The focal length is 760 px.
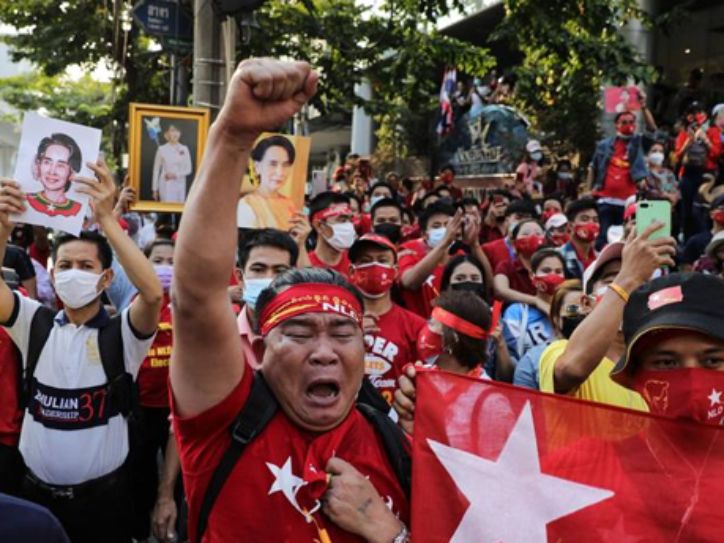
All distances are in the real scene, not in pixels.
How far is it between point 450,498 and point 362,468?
0.94 ft

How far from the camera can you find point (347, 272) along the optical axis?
533 centimetres

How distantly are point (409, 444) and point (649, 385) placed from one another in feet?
2.42

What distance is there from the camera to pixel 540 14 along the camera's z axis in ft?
28.4

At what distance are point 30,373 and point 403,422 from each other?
195 cm

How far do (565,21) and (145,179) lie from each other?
5791 mm

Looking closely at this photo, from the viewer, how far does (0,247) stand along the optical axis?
3545 millimetres

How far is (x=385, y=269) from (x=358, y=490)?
269 cm

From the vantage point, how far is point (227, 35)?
678 centimetres

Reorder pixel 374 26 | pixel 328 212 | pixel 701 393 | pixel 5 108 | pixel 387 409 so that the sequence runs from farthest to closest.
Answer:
pixel 5 108
pixel 374 26
pixel 328 212
pixel 387 409
pixel 701 393

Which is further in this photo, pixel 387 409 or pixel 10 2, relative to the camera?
pixel 10 2

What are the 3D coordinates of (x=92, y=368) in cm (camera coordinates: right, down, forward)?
(-123, 44, 349)

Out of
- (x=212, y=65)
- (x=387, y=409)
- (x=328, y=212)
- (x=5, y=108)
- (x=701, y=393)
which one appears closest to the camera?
(x=701, y=393)

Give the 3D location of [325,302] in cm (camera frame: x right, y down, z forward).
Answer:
(-10, 9, 215)

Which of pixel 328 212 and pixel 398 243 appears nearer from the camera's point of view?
pixel 328 212

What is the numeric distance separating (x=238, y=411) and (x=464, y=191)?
14610 millimetres

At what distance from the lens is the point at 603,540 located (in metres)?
2.07

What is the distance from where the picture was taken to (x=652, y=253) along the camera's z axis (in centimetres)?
266

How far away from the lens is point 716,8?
18796 mm

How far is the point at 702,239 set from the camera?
7.89 metres

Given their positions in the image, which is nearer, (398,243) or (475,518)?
(475,518)

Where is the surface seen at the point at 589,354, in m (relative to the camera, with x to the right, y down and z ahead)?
(0.80, 0.29, 2.64)

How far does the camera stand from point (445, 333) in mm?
3499
